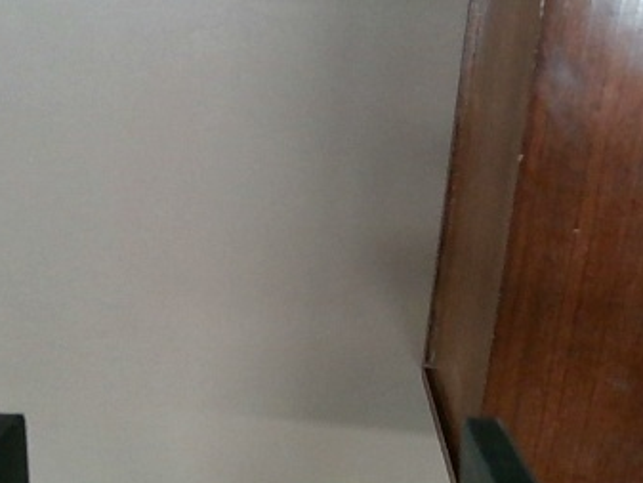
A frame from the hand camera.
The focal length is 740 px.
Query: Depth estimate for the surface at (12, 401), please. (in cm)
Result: 68.6 cm
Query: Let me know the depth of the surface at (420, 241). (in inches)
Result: 25.2 in
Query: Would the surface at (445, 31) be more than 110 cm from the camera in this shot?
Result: Nope
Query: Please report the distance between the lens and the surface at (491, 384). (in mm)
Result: 446 mm
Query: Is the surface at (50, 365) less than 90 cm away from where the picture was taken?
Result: Yep
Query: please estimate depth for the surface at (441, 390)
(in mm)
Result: 583 mm
